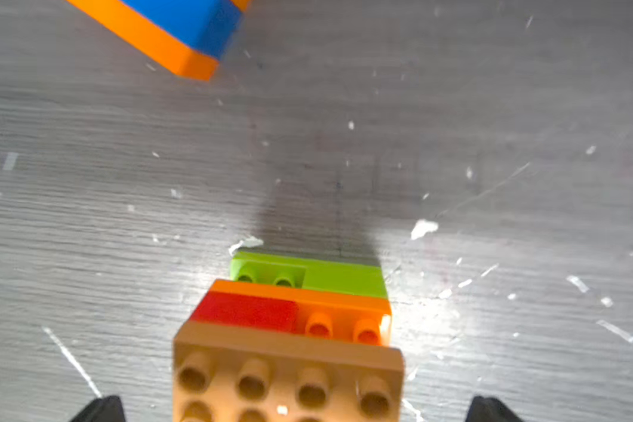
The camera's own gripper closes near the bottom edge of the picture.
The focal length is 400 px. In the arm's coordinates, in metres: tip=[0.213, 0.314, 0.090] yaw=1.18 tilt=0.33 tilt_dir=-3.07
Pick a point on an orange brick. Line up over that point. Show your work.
Orange brick: pixel (273, 395)
Where the gripper would land: (315, 390)
Offset right in the image ~ -0.011 m
Offset up in the image ~ -0.004 m
Image right, in the arm's axes = (cos(yaw), sin(yaw)) = (cos(1.18), sin(1.18)) = (0.381, 0.925)
Image up, in the arm's axes = (-sin(yaw), cos(yaw)) = (-0.925, 0.381)
Move = offset right * image right + offset up * image up = -0.011 * (0.381, 0.925) + (-0.004) * (-0.925, 0.381) = (0.000, -0.012) m
Goal = tip + move = (0.213, 0.314) + (0.000, -0.012) = (0.213, 0.302) m
Distance to move = sqrt(0.000**2 + (-0.012)**2) = 0.012 m
Lined up before the move (within 0.02 m)? 0.012 < 0.02, so yes
